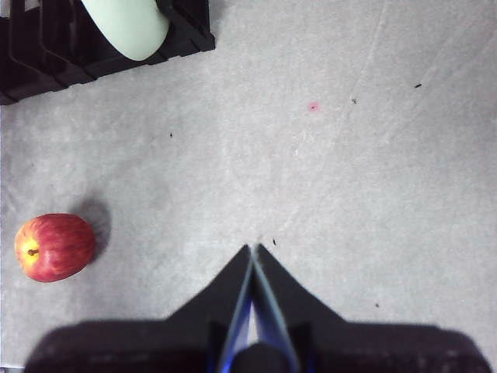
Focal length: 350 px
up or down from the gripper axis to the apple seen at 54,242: down
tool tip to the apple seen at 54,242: 305 mm
